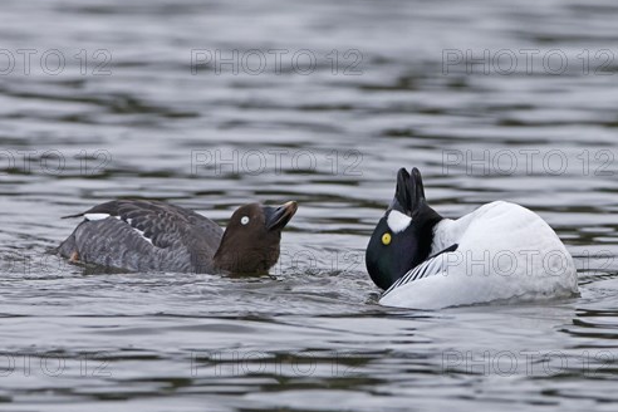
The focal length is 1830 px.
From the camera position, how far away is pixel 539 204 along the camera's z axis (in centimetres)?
1648

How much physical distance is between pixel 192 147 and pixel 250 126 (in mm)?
1156

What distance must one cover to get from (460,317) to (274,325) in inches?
48.9

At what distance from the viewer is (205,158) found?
18.1 metres

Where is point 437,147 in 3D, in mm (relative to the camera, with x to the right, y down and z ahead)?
(1302, -591, 18494)

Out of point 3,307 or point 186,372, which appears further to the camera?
point 3,307

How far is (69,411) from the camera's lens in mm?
9642

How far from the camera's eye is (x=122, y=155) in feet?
60.0

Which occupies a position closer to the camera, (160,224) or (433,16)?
(160,224)

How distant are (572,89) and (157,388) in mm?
12338

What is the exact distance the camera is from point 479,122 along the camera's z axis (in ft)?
64.6

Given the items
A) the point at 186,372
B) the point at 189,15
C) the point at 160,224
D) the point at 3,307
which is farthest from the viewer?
the point at 189,15

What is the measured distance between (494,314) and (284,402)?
2.67m

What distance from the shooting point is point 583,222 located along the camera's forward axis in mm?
15877

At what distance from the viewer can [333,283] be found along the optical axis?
13.7 m

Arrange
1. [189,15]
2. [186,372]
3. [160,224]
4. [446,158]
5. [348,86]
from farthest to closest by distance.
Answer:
[189,15]
[348,86]
[446,158]
[160,224]
[186,372]

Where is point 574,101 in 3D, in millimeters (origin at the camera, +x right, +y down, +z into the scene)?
(3040, -1200, 20924)

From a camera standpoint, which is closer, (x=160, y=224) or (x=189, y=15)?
(x=160, y=224)

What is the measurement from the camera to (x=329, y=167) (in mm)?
17810

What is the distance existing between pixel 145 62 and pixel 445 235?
10474 millimetres

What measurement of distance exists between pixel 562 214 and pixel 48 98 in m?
6.93

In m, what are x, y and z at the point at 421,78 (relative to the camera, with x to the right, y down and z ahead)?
(1.35, -1.53, 21.99)

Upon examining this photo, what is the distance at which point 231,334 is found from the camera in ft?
38.2
